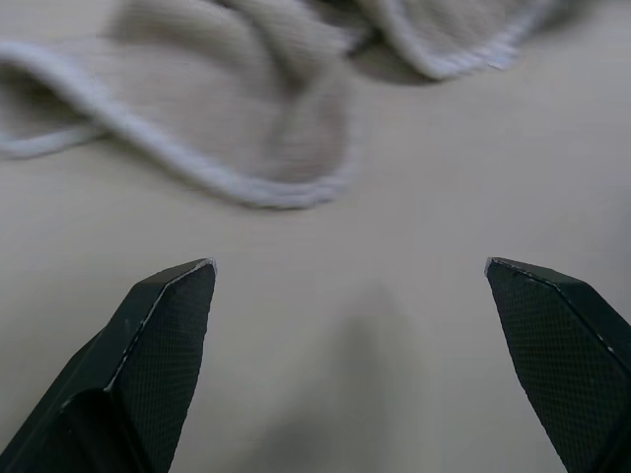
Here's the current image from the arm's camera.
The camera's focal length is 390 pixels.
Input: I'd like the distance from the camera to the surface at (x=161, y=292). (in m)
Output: 0.072 m.
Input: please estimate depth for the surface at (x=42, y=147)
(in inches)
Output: 6.8 in.
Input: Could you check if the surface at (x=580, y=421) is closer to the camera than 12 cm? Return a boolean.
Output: True
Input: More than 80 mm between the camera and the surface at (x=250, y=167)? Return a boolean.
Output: True
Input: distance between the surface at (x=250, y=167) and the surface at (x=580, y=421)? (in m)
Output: 0.138 m.
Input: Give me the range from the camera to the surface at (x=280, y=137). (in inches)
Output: 6.9 in.
